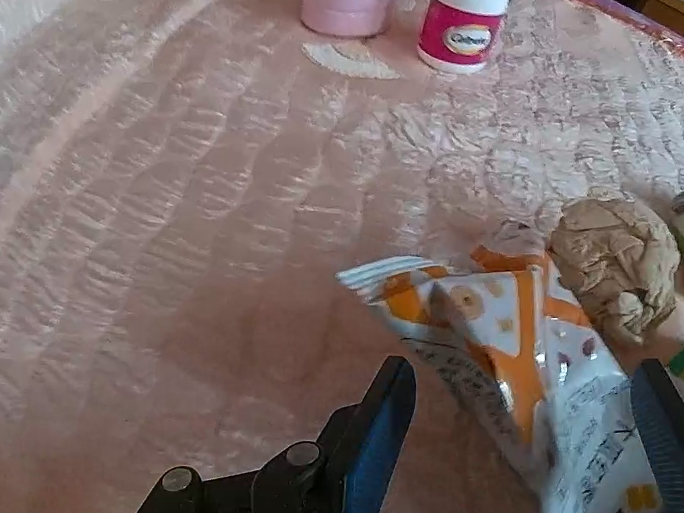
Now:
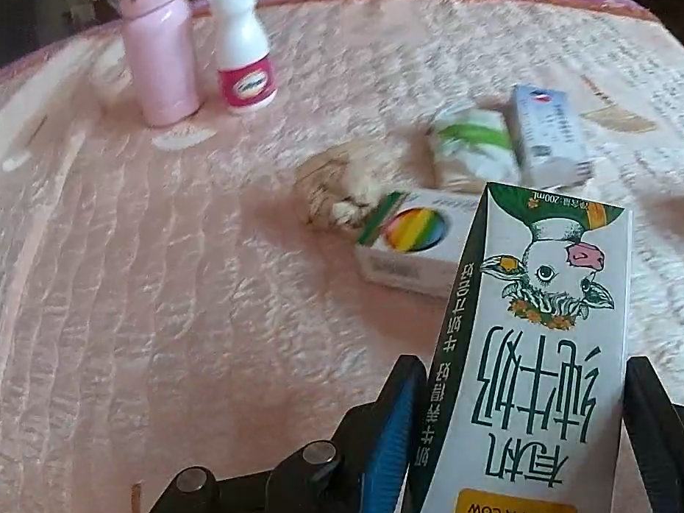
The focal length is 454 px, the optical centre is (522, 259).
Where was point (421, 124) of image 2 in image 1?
[659, 191]
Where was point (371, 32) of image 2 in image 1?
[588, 45]
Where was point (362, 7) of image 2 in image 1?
[574, 10]
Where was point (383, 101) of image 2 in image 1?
[616, 138]
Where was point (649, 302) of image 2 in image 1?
out of view
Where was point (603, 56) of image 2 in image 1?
out of view
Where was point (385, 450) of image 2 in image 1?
on the gripper
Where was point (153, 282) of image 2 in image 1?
[261, 261]
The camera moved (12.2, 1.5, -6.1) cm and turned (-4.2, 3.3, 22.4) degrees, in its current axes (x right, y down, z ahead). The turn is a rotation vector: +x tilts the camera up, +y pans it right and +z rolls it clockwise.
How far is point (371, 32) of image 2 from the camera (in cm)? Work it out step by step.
Same point in image 1: (588, 45)
Lens distortion: too large to triangulate
Estimated depth ≈ 43.9 cm
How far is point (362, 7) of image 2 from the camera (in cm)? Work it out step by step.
Same point in image 1: (574, 10)
Lens distortion: too large to triangulate
Estimated depth ≈ 48.9 cm
